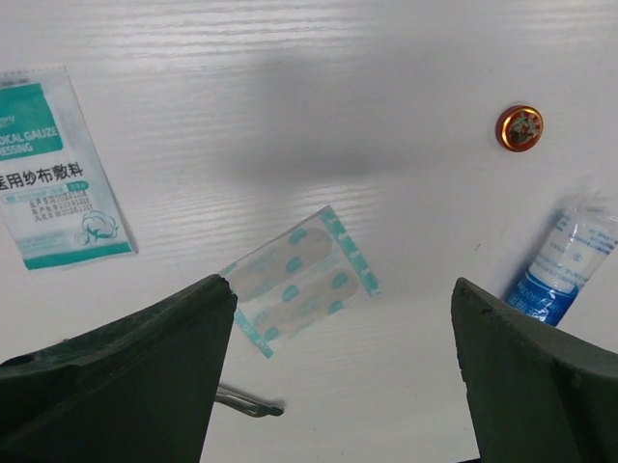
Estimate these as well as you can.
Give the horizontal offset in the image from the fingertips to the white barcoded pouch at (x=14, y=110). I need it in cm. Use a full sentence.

The left/right gap between the gripper fingers and the white barcoded pouch at (x=14, y=110) measures 16.0cm to the left.

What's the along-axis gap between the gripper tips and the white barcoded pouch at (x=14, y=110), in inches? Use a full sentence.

Depth-wise, along the approach, the white barcoded pouch at (x=14, y=110) lies in front of the fingers by 3.5in.

